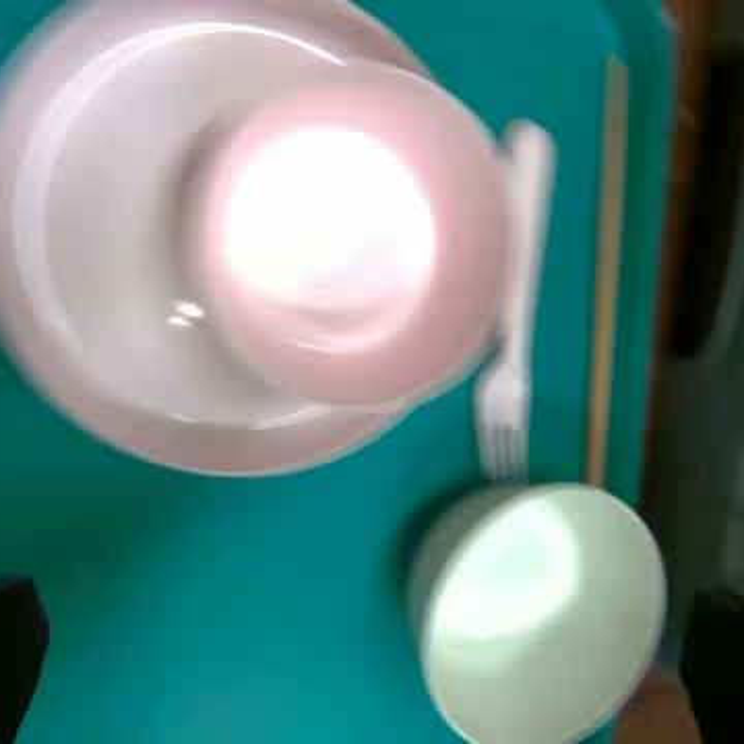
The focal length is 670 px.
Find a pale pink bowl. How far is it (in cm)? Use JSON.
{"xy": [360, 333], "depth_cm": 28.4}
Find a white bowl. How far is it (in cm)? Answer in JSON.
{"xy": [536, 577], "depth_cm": 33.0}
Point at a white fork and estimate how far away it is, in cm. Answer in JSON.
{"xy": [503, 393], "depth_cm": 30.9}
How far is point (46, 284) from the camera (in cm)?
24.4
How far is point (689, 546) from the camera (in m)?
0.33
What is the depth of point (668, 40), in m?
0.31
